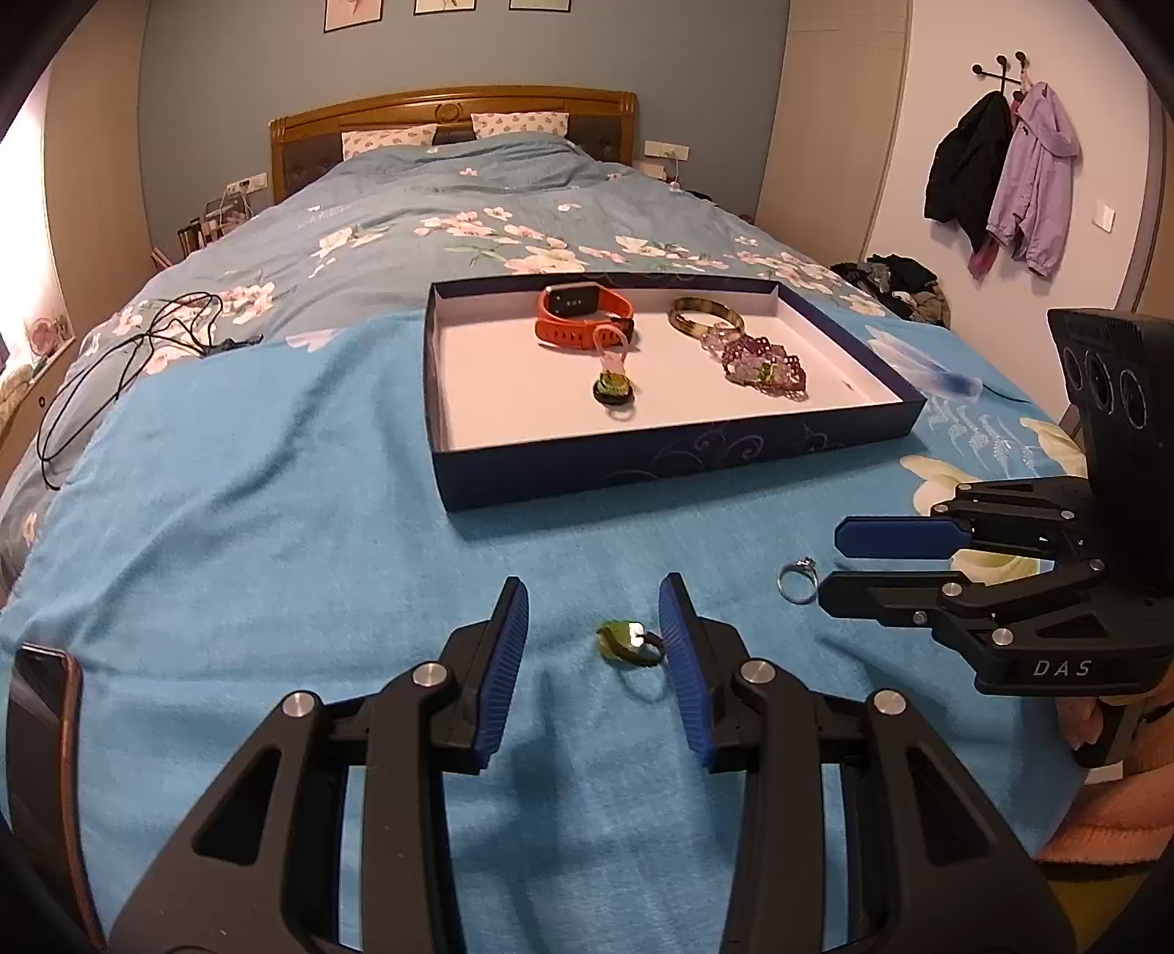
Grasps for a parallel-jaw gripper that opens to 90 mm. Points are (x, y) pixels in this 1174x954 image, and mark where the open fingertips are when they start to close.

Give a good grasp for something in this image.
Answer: [[566, 395], [651, 394]]

